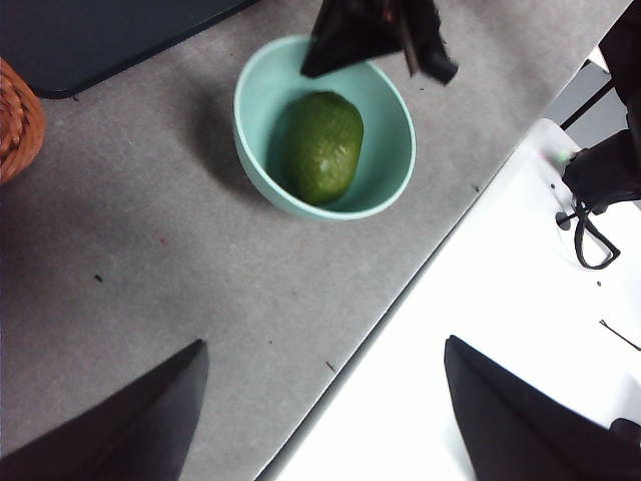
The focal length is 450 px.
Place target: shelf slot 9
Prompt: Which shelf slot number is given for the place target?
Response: Slot 9

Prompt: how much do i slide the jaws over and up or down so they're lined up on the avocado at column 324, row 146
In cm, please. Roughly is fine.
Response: Left 0 cm, up 2 cm.

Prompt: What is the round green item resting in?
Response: It is resting inside a light teal bowl.

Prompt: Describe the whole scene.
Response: A gray, speckled surface runs diagonally across the view, with a bowl holding a green item near the top and part of a woven brown object at the left edge. A dark flat object sits at the upper left, and a white area with black equipment and a cable is on the right. Dark, blurry gripper parts show at the bottom, and another dark shape hangs over the bowl.

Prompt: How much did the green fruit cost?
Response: Can't tell from the photo.

